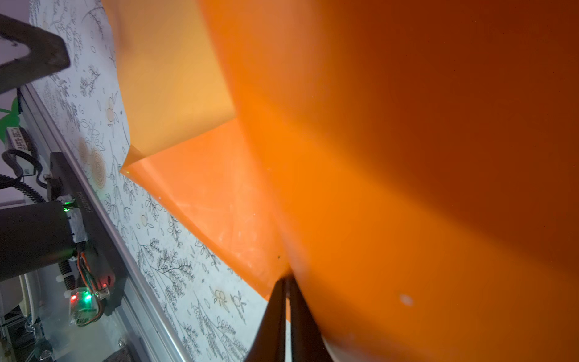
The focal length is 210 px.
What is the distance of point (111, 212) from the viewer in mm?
208

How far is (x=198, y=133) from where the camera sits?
0.368 feet

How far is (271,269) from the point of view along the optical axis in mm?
104

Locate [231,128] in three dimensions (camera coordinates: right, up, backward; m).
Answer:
(-0.028, 0.024, -0.099)

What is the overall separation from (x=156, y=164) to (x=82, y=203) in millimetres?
165

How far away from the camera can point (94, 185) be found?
0.225 m

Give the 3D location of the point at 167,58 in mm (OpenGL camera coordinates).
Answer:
(-70, 66, -116)

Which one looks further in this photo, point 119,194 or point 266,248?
point 119,194

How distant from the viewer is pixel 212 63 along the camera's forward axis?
0.320ft

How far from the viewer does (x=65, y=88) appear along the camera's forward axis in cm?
23.3

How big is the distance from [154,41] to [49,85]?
10.86 inches

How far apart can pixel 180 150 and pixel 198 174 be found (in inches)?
0.76

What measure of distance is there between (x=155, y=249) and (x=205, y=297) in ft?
0.207

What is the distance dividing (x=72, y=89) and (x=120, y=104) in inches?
4.58

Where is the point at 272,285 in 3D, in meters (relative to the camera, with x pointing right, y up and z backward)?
(-0.009, -0.049, -0.106)

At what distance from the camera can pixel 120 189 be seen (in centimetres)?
19.0

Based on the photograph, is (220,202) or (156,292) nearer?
(220,202)

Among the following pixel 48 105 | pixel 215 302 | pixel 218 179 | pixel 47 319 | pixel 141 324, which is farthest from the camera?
pixel 47 319

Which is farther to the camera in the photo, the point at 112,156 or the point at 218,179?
the point at 112,156

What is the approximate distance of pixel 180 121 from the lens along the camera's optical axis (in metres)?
0.120

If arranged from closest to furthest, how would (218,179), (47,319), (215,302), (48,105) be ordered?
(218,179) < (215,302) < (48,105) < (47,319)

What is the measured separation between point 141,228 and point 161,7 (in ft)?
0.502

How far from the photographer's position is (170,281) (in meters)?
0.163
